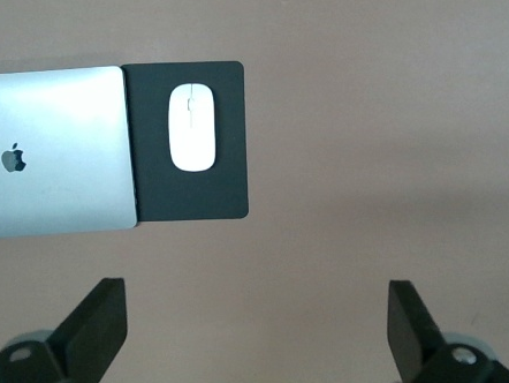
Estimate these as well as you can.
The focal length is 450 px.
**Question:** By how much, and which way, is the white mouse off to the side of the gripper? Use millimeters. Return JSON. Use signs: + is right.
**Answer:** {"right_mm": -109}

**Question:** How far must I push the gripper forward so the fingertips line up with the white mouse? Use millimeters. Return JSON.
**Answer:** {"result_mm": 421}

**Question:** I'm the arm. In my wrist camera, how far is the white mouse above or below where I'm pointing? Use millimeters. Return JSON. Count down as positive.
**Answer:** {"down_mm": -70}

